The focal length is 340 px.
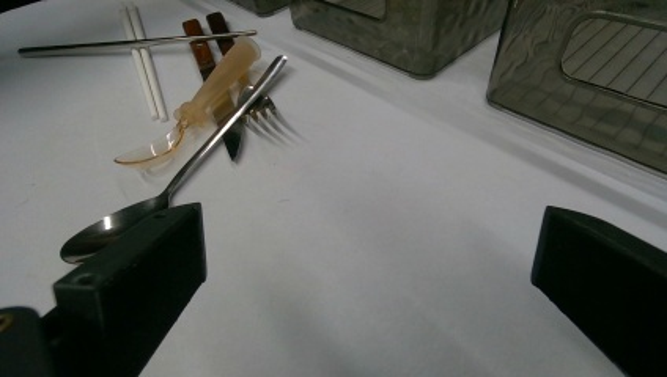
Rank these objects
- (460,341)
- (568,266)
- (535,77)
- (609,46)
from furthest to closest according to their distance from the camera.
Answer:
(535,77), (609,46), (460,341), (568,266)

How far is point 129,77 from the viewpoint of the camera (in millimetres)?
281

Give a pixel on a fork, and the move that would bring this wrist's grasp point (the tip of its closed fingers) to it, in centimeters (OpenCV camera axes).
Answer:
[268,118], offset (-5.1, -5.2, 10.9)

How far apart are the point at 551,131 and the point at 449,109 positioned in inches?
2.21

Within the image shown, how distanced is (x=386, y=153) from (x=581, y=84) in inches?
3.92

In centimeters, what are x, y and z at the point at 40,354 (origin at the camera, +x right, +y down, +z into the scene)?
(-4.0, 2.3, 4.6)

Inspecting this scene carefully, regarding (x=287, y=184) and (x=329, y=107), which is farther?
(x=329, y=107)

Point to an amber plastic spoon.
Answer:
(205, 90)

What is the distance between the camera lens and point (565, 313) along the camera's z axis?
3.11 inches

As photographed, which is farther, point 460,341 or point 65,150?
point 65,150

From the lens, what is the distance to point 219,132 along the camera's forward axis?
0.693ft

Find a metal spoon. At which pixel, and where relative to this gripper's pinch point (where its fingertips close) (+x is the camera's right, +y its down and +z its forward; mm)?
[101, 228], offset (-123, 13, 55)

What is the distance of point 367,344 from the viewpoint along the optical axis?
4.95 inches

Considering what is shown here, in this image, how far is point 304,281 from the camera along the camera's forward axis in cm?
14.5

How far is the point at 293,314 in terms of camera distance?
0.14 metres

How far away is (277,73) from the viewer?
0.820 ft

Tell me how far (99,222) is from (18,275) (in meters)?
0.04

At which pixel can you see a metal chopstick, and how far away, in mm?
(118, 43), 317 mm

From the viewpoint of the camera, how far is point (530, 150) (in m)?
0.18

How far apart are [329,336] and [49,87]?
0.32 m

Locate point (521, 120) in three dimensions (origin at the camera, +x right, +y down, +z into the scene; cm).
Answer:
(10.8, -3.9, 19.5)
